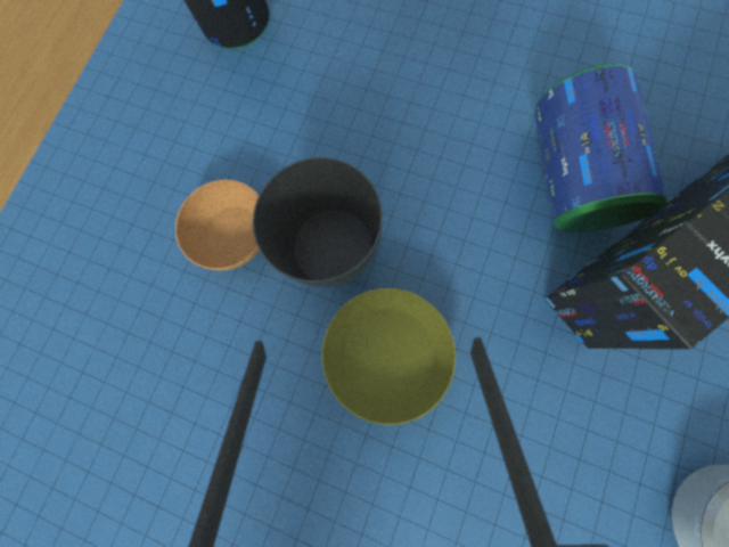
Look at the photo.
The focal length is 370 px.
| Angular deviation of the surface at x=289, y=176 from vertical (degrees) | 3 |
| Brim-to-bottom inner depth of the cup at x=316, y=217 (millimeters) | 75 |
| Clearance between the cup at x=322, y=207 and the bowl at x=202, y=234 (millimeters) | 14 |
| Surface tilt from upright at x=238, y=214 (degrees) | 90 |
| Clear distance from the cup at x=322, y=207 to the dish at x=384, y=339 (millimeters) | 13 |
